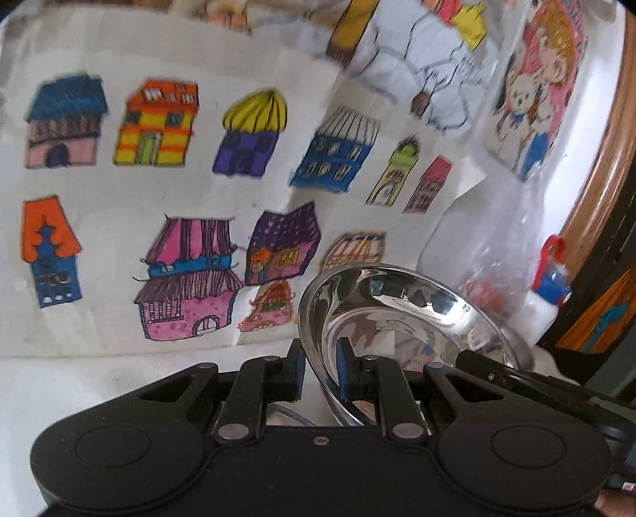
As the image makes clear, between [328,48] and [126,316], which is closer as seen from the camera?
[328,48]

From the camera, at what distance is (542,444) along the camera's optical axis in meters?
0.044

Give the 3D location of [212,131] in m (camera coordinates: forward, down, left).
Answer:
(0.141, -0.078, 0.059)

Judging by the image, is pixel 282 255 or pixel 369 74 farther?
pixel 282 255

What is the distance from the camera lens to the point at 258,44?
121 millimetres

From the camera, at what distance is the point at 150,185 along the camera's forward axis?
0.463 ft

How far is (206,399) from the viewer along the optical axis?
0.077m

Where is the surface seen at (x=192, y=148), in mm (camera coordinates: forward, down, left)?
(142, -69, 70)

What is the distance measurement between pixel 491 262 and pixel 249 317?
1.116 feet

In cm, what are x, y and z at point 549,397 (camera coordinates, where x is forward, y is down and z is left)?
(11.4, 6.7, -12.3)

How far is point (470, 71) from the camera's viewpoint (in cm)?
19.3

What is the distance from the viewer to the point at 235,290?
0.221 metres

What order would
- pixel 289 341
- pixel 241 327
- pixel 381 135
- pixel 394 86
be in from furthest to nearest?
pixel 289 341
pixel 241 327
pixel 381 135
pixel 394 86

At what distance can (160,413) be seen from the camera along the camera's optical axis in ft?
0.197

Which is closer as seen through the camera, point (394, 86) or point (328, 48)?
point (328, 48)

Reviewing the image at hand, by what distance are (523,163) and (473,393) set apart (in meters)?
0.413

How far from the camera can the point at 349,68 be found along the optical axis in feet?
0.506

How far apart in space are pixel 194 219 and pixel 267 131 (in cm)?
6.9

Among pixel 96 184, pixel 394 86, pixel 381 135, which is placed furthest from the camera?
pixel 381 135

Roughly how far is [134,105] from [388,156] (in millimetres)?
181

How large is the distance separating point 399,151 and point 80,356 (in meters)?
0.303

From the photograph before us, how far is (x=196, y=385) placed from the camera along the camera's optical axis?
0.077 m

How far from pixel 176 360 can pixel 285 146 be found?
183 millimetres
